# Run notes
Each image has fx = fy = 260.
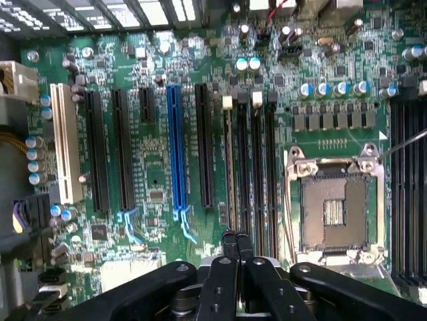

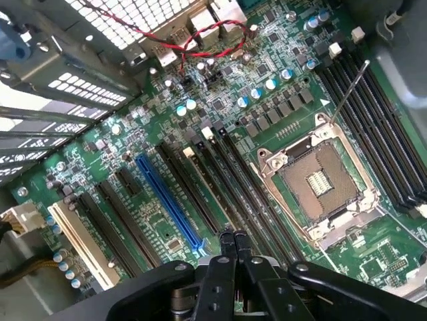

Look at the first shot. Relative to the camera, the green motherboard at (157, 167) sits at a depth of 20.1 centimeters.
